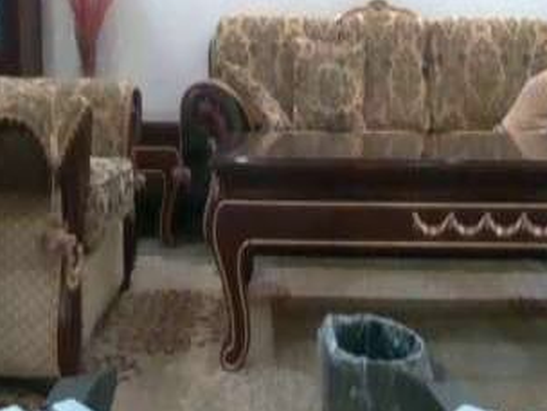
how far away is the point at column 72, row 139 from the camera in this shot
5.0 ft

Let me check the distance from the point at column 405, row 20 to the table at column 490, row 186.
6.2 ft

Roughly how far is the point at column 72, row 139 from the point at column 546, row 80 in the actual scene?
8.6 ft

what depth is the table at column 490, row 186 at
5.9 ft

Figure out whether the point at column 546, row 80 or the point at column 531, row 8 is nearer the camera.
the point at column 546, row 80

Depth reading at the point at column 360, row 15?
11.6 ft

